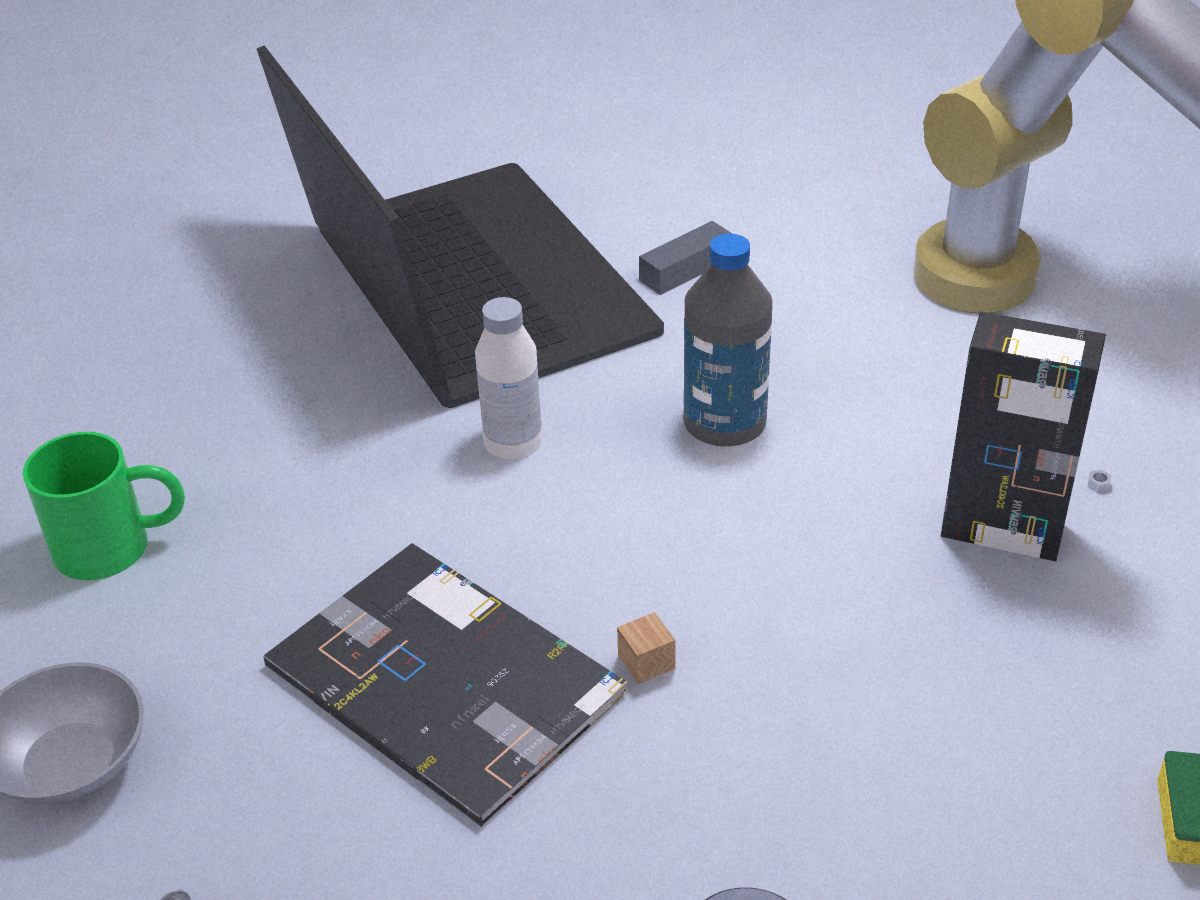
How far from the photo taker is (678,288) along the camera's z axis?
4.873 ft

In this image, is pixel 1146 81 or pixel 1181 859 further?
pixel 1146 81

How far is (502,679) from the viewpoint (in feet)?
3.71

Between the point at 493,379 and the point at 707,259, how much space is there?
1.032ft

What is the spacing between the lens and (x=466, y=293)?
1467mm

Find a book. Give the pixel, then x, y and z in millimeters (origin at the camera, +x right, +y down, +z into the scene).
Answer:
[446,681], at (-106, 160, 1131)

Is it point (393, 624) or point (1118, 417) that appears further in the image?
point (1118, 417)

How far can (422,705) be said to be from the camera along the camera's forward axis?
1.12m

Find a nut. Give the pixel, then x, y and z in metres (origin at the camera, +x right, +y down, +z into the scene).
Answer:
[1097, 478], at (0.388, 0.022, 1.278)

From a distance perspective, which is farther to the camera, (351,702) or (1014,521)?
(1014,521)

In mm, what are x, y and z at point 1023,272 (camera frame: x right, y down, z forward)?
(369, -155, 1429)

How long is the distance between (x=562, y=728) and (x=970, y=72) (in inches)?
38.89

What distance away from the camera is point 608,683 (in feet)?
3.69

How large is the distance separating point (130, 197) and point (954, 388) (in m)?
0.83

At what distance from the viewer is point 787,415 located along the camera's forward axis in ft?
4.42

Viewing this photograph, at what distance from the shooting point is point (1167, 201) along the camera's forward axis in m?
1.57

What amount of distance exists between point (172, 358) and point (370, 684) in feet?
1.44

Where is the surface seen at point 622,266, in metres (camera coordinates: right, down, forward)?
(0.021, -0.169, 1.514)

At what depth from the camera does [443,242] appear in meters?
1.53
